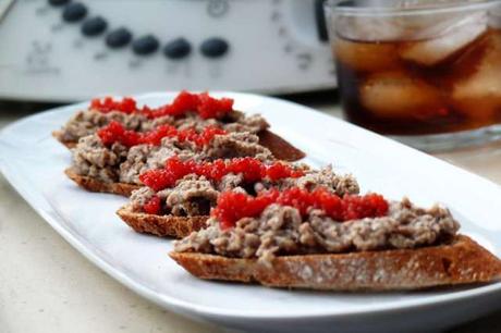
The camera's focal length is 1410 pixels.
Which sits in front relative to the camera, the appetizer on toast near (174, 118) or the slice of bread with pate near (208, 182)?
the slice of bread with pate
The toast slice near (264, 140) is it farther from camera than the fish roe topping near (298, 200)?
yes
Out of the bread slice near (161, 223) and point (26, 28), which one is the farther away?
point (26, 28)
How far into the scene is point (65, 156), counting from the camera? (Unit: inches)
25.9 inches
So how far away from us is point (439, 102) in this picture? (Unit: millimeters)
646 millimeters
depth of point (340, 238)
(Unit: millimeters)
454 millimeters
